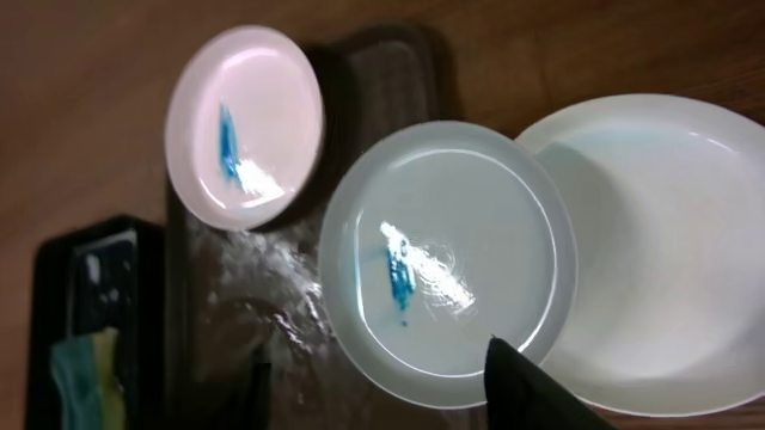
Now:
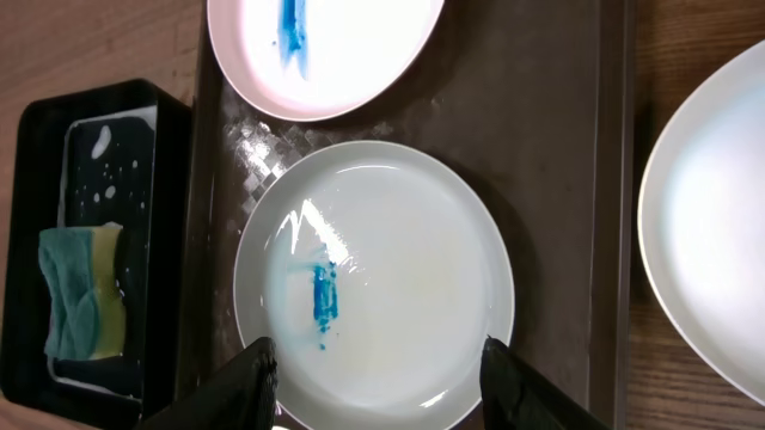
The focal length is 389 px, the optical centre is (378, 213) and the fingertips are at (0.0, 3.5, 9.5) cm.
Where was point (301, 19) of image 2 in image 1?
[235, 153]
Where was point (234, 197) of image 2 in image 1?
[202, 293]
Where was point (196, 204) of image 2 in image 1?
[174, 301]
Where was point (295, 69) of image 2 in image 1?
[235, 189]
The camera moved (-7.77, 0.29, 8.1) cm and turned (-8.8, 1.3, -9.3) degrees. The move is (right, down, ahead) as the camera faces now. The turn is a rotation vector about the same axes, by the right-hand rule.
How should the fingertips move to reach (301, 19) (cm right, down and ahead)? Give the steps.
In image 1: (235, 153)
Lens distortion: small
Corrected for the turn = (235, 153) rotated by (8.8, -1.3, 9.3) degrees = (236, 65)
Disparity in x = 236 - 301 = -65 px
Pixels from centre = 236 - 378 = -142 px
Depth = (focal length · move right - pixels from centre · move ahead) / disparity = (389 · (-7.77) - (-142) · 8.1) / (-65) = (-3022.53 - (-1150.2)) / (-65) = -1872.33 / (-65) = 28.8 cm
Right of the camera ≈ -5.8 cm
Down from the camera ≈ -14.5 cm
Offset = (right, down, depth) - fingertips = (-5.8, -14.5, 28.8) - (0.0, 3.5, 9.5) = (-5.8, -18.0, 19.3) cm
Between the fingers? no
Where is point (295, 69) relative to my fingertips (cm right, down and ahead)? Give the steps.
In image 1: (235, 189)
Lens distortion: small
Corrected for the turn = (235, 189) rotated by (8.8, -1.3, 9.3) degrees = (232, 103)
Disparity in x = 232 - 295 = -63 px
Pixels from centre = 232 - 378 = -146 px
Depth = (focal length · move right - pixels from centre · move ahead) / disparity = (389 · (-7.77) - (-146) · 8.1) / (-63) = (-3022.53 - (-1182.6)) / (-63) = -1839.93 / (-63) = 29.2 cm
Right of the camera = (x - centre x) · depth / focal length = (295 - 378) · 29.2 / 389 = -6.2 cm
Down from the camera = (y - centre y) · depth / focal length = (69 - 213) · 29.2 / 389 = -10.8 cm
Offset = (right, down, depth) - fingertips = (-6.2, -10.8, 29.2) - (0.0, 3.5, 9.5) = (-6.2, -14.3, 19.7) cm
Between the fingers? no
